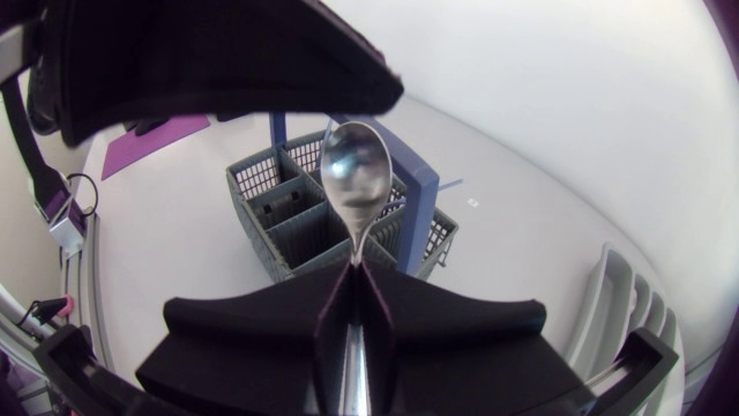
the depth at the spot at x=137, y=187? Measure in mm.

412 millimetres

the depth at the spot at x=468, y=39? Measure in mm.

539 millimetres

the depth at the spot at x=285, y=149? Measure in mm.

324 millimetres

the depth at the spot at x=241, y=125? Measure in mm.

594 millimetres

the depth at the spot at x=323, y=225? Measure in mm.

278 millimetres

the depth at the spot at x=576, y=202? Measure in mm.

447 millimetres

